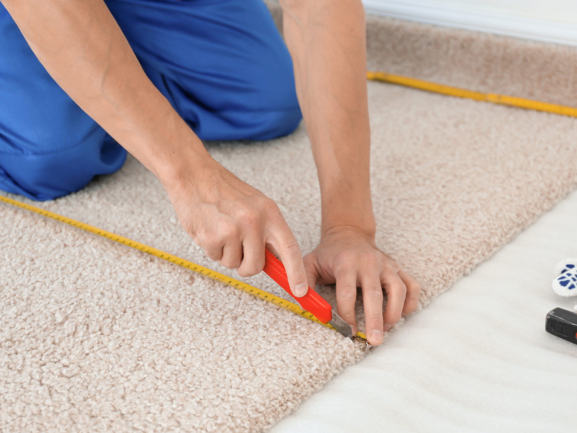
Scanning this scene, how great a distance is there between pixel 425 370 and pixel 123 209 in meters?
0.77

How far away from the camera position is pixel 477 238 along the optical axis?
1068 millimetres

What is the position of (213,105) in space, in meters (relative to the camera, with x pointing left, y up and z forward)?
(0.22, 0.32, 1.51)

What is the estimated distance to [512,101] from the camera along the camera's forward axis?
65.6 inches

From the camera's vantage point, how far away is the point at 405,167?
53.7 inches

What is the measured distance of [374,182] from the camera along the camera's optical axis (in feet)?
4.28

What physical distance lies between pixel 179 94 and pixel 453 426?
113 centimetres

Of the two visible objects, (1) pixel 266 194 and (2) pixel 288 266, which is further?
(1) pixel 266 194

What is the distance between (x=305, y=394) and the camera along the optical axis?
76 centimetres

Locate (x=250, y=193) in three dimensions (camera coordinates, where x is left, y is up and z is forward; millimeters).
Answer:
(58, 35, 798)

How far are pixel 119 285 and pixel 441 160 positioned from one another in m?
0.88

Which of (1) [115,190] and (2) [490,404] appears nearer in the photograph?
(2) [490,404]

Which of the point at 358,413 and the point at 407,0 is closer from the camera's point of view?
the point at 358,413

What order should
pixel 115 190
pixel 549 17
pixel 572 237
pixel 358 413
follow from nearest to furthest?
pixel 358 413
pixel 572 237
pixel 115 190
pixel 549 17

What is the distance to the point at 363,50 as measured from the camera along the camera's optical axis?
40.1 inches

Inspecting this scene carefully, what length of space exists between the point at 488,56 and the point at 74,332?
1525 millimetres

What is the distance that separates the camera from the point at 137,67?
0.83m

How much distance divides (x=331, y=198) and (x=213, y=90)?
663 millimetres

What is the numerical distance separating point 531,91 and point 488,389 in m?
1.24

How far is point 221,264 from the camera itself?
82 cm

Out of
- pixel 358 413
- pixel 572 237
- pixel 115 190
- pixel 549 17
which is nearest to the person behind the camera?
pixel 358 413

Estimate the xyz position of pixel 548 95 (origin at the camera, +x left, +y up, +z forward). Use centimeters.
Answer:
(-84, 39, 167)

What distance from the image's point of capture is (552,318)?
2.71 feet
